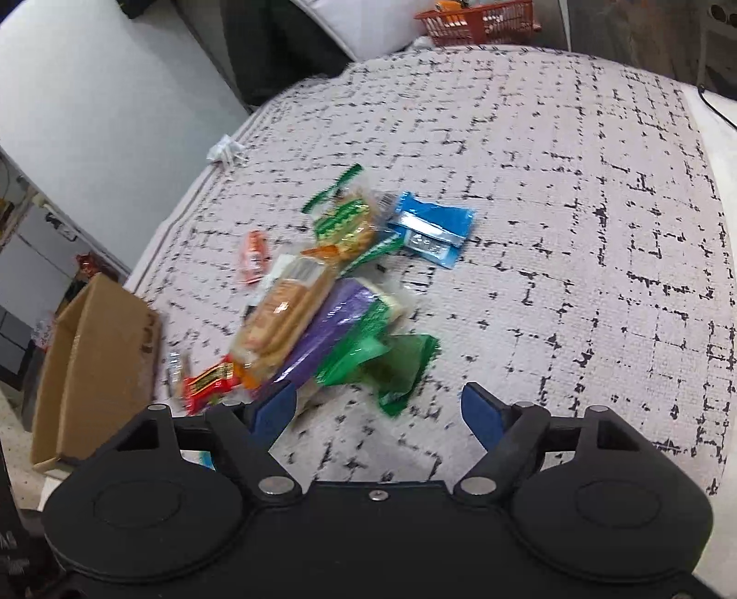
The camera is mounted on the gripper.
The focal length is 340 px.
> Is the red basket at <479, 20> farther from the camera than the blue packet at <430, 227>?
Yes
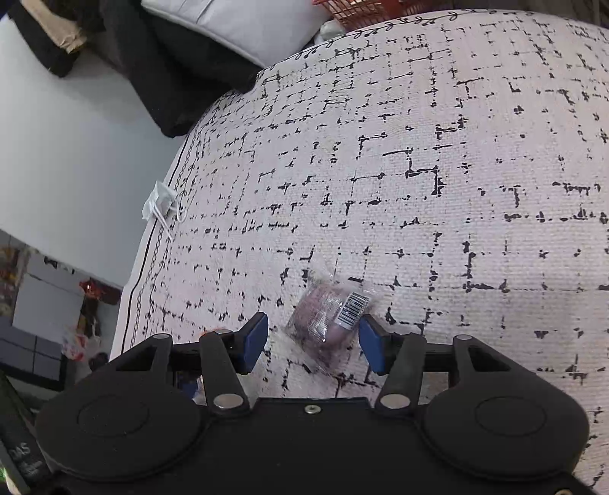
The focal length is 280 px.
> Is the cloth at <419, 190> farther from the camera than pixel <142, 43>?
No
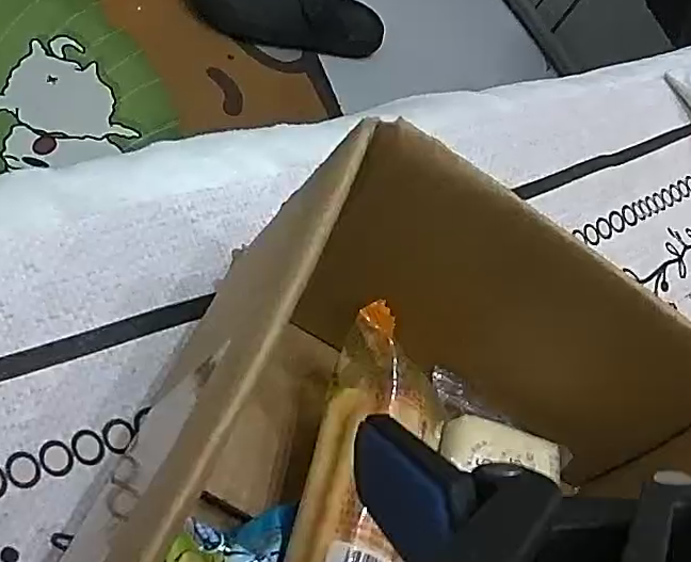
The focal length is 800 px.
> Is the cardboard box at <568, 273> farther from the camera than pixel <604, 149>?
No
